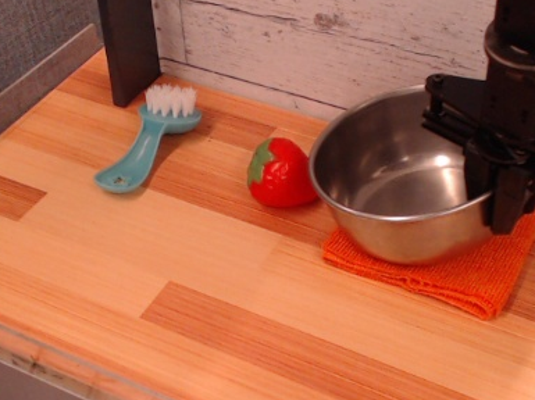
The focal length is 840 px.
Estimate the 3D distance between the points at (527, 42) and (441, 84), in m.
0.069
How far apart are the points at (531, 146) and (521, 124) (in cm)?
1.2
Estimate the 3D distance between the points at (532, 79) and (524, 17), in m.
0.028
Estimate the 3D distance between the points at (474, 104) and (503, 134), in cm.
2.3
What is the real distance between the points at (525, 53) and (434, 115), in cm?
7.9
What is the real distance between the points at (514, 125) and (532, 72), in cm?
3.7
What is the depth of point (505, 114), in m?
0.380
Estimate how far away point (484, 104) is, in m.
0.386
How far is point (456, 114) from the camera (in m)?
0.423
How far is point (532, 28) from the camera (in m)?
0.340
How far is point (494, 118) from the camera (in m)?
0.386
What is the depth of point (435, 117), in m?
0.424
